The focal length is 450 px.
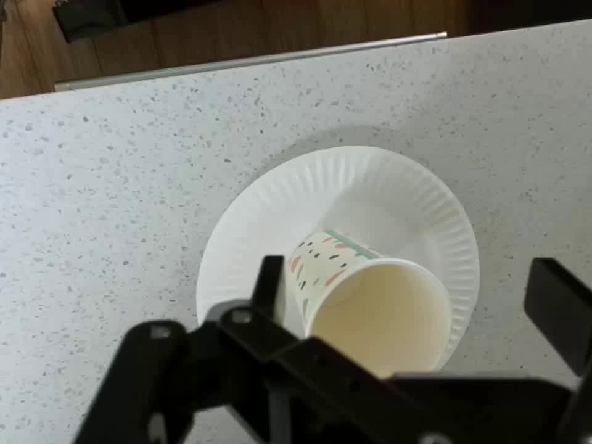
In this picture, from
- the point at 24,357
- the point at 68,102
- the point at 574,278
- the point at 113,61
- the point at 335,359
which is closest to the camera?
the point at 335,359

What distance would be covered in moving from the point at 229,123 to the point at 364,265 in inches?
5.68

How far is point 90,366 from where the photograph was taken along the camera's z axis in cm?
33.5

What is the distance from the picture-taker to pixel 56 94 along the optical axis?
0.291 metres

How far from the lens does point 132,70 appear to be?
3.566 feet

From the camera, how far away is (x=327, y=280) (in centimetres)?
24.4

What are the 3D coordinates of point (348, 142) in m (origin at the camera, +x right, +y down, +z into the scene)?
(0.039, -0.059, 0.333)

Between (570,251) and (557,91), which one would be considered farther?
(570,251)

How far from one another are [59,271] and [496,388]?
301 millimetres

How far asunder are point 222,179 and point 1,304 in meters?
0.168

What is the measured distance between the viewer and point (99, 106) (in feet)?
0.972

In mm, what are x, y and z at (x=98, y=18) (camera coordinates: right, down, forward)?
(-427, -441, 1007)

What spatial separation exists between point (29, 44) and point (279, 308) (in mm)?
1154

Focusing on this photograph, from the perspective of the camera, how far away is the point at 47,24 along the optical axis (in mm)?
1036

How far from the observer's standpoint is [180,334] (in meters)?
0.110

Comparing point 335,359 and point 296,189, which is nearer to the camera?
point 335,359

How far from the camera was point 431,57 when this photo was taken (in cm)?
33.1
